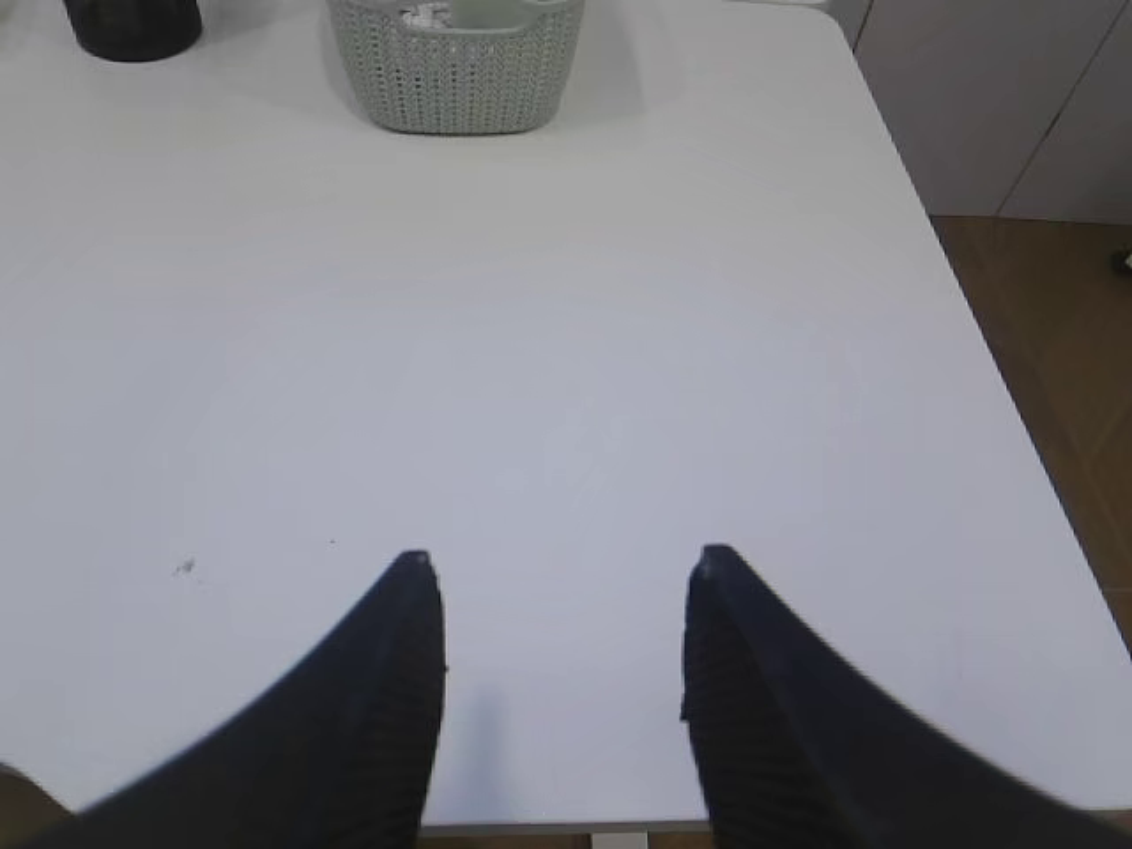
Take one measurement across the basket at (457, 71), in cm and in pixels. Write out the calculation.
Physical size ≈ 13.4 cm
Edges: (344, 68), (570, 68)
Apparent size = 570 - 344 = 226 px
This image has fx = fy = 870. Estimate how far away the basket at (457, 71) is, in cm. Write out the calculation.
Distance = focal length × physical size / apparent size = 870 × 13.4 / 226 = 51.6 cm
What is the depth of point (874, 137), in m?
0.585
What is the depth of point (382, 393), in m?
0.415
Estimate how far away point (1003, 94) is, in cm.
144.6
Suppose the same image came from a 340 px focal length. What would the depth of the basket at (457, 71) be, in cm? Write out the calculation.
Distance = focal length × physical size / apparent size = 340 × 13.4 / 226 = 20.2 cm
